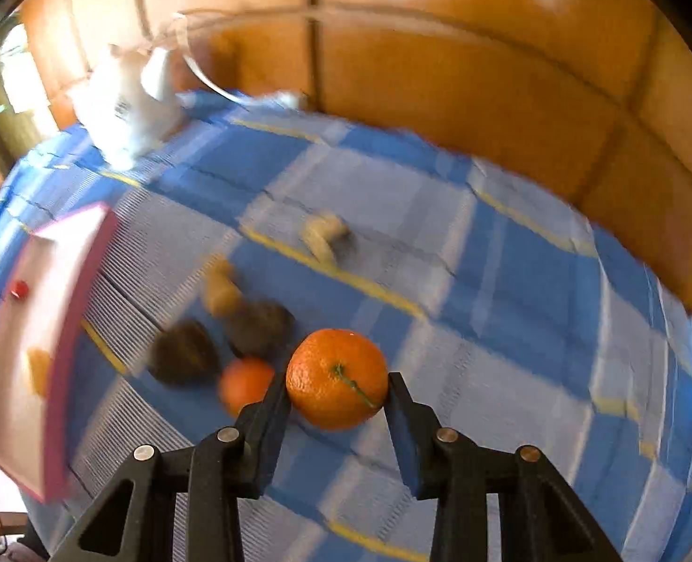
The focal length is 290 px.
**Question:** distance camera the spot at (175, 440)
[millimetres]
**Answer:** Around 146 mm

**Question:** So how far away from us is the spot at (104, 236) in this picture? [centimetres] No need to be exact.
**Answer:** Around 22 cm

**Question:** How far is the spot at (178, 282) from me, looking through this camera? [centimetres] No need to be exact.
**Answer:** Around 21 cm

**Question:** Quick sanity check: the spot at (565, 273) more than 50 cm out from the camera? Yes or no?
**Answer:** No

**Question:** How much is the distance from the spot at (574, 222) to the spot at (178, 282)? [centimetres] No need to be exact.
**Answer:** Around 42 cm

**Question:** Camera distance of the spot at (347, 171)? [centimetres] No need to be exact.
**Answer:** Around 29 cm

